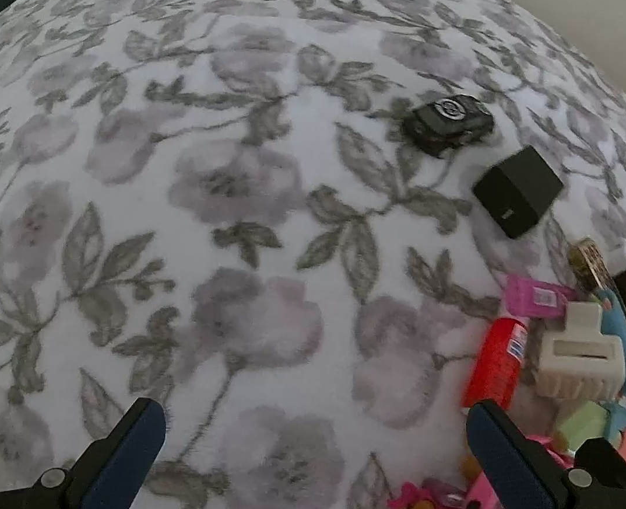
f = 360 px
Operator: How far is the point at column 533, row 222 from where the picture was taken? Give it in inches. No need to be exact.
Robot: It's roughly 7 in from the lens.
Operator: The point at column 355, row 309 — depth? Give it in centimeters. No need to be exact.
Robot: I'd estimate 17 cm.
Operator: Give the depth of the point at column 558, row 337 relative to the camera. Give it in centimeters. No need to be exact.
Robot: 16 cm, roughly.
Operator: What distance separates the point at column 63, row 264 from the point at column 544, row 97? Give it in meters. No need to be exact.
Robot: Close to 0.38 m.
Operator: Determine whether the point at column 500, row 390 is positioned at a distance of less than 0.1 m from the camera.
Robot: no
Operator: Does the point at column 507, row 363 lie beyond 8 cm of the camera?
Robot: yes
